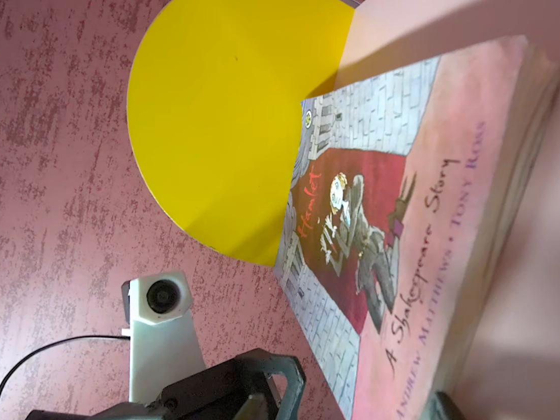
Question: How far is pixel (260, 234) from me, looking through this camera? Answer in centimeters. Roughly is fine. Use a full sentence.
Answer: The distance between the lens and pixel (260, 234) is 28cm.

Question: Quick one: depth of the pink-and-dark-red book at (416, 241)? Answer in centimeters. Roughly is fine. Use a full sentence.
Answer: The range from the camera to the pink-and-dark-red book at (416, 241) is 11cm.

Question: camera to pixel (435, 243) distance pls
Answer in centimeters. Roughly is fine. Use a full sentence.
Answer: From where the picture was taken, pixel (435, 243) is about 10cm away.

